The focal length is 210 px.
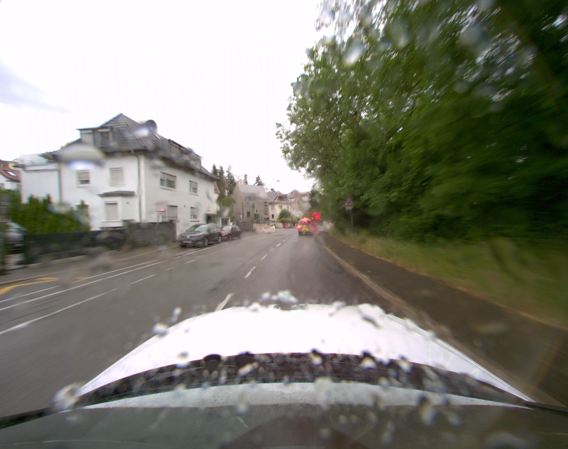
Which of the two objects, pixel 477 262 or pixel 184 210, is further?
pixel 184 210

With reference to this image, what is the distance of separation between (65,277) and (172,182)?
16.9m

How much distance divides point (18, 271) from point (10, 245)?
1071 millimetres

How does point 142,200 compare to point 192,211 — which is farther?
point 192,211

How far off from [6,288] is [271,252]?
8935mm

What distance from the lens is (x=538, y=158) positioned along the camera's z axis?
13.8 ft

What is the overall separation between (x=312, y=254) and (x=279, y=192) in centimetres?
6658

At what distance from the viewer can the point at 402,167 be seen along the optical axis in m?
8.90

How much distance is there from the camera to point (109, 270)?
7545 mm

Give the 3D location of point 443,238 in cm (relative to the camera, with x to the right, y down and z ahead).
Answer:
(584, 57, 799)

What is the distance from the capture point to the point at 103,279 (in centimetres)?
627

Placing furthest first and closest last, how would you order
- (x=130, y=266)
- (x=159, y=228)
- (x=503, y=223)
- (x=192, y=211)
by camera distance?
(x=192, y=211), (x=159, y=228), (x=130, y=266), (x=503, y=223)

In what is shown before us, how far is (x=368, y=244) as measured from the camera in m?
9.96

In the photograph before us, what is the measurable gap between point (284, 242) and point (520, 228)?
13.0 meters

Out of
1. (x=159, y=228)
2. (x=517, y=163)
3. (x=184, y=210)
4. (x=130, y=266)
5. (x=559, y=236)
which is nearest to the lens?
(x=517, y=163)

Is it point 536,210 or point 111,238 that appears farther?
point 111,238

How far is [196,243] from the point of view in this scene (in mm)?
14163

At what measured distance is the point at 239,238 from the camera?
72.9 feet

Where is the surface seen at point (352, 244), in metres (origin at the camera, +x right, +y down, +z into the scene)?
(3.89, 1.27, 12.92)

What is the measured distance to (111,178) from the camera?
1748cm

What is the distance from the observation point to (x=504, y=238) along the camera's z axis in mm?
5462

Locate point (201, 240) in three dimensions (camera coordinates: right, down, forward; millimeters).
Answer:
(-5868, 1126, 14339)

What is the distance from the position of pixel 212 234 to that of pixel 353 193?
1055cm
